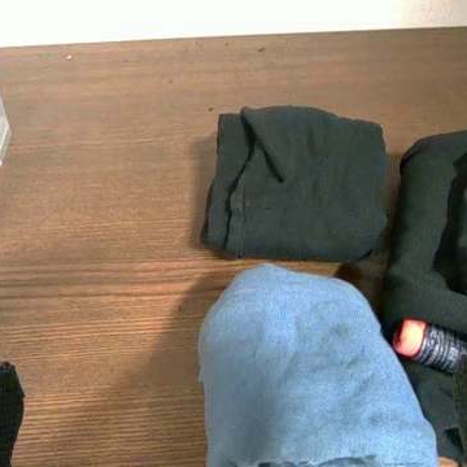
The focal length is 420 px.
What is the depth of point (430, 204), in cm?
26.7
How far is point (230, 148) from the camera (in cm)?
30.8
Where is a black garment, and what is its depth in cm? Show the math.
Pixel: (295, 200)
Endpoints: (213, 180), (383, 186)
Span in the image = sqrt((383 - 213)^2 + (186 - 180)^2) = 170 px
True span: about 11.5 cm
Depth = focal length * true span / span in the image = 420 * 11.5 / 170 = 28.4 cm
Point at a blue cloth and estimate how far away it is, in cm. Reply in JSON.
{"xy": [311, 401], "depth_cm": 15.4}
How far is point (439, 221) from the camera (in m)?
0.258
